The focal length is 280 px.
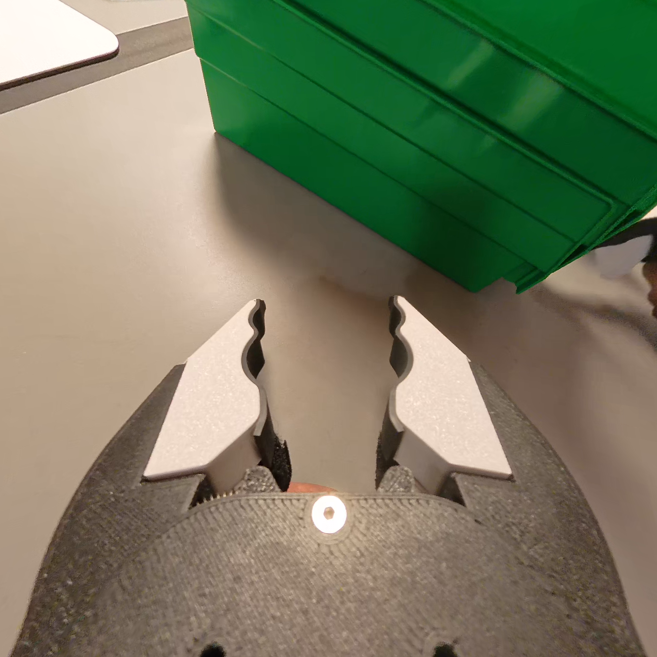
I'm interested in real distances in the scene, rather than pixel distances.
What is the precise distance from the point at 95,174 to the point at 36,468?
0.606ft

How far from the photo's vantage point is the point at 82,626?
1.53 inches

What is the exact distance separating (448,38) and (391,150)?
53 mm

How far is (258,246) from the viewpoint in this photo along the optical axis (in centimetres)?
19.9

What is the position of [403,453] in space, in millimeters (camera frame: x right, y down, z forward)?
(19, 32, 70)

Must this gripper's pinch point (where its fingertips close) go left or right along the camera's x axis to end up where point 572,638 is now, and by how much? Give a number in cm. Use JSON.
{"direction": "right", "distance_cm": 3.3}

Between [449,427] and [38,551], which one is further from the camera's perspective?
[38,551]

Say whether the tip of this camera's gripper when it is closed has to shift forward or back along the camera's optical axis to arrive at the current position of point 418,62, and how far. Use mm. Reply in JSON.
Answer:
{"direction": "back", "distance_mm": 19}

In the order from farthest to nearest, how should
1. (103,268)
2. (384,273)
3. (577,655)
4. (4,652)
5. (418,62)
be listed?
(384,273)
(103,268)
(418,62)
(4,652)
(577,655)

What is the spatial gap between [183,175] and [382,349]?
0.651 feet

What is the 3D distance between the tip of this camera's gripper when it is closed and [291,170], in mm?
140

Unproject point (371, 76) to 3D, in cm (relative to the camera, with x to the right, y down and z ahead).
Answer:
(2.3, -13.5, 14.7)

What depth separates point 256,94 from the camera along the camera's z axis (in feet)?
0.633

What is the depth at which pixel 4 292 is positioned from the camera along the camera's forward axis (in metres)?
0.144

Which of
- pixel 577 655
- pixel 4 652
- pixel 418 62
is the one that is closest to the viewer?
pixel 577 655

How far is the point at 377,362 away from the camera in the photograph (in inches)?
7.17

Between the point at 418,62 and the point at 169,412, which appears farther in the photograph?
the point at 418,62

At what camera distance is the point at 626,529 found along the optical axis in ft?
0.572

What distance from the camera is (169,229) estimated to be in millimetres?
186

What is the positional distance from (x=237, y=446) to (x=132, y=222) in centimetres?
18.4

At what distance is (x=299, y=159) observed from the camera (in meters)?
0.214

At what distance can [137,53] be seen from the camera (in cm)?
26.0

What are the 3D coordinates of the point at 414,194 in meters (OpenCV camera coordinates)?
(0.057, -0.089, 0.183)

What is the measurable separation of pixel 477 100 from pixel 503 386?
0.175 meters

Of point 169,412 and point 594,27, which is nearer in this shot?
point 169,412

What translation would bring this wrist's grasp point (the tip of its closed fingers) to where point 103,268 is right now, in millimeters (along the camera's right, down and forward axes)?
(-133, -19, 10)

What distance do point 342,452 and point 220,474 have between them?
3.97 inches
